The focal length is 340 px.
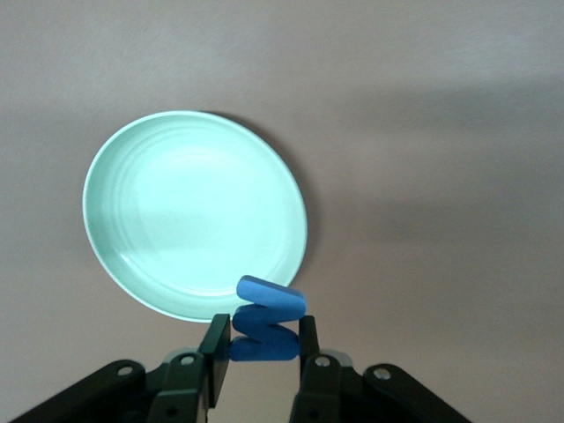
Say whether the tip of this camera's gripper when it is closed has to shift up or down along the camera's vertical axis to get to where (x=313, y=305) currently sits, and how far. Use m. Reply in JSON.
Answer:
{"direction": "down", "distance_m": 0.030}

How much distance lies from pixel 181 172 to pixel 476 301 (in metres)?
0.31

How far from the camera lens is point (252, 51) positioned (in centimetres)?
27.1

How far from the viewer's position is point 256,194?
1.009ft

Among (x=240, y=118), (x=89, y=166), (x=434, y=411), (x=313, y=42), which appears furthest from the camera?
(x=89, y=166)

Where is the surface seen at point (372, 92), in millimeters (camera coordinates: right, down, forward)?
(71, -100, 275)

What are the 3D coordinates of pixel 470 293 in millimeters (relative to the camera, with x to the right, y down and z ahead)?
(181, 76, 331)

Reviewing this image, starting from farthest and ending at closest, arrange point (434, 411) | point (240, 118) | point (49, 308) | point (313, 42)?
point (49, 308) > point (240, 118) > point (313, 42) > point (434, 411)

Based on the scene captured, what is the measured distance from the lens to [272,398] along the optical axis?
39.9 centimetres

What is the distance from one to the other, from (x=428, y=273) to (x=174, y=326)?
27.1 cm

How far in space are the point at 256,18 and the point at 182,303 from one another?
0.871ft

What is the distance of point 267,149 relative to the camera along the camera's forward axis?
10.52 inches

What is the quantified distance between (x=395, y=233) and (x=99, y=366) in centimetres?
37.2

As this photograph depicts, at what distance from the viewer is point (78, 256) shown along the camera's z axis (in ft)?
1.15

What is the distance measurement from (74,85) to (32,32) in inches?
1.90

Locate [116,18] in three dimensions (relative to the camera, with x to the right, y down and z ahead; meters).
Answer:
(-0.134, -0.157, 0.270)

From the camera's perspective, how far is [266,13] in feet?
0.86

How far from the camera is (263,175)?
0.986 feet

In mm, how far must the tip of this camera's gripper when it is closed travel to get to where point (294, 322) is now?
82

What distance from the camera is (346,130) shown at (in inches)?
11.29

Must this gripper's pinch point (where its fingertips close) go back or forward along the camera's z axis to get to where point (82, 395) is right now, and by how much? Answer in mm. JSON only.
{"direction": "back", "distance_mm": 68}

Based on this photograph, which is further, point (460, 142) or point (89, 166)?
point (89, 166)

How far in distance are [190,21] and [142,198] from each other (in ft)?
0.52

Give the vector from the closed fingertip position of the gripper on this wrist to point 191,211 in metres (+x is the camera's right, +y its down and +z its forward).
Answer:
(-0.077, -0.065, 0.155)

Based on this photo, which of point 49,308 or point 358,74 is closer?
point 358,74

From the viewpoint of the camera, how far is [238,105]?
28.6 centimetres

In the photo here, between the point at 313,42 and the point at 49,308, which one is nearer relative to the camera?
the point at 313,42
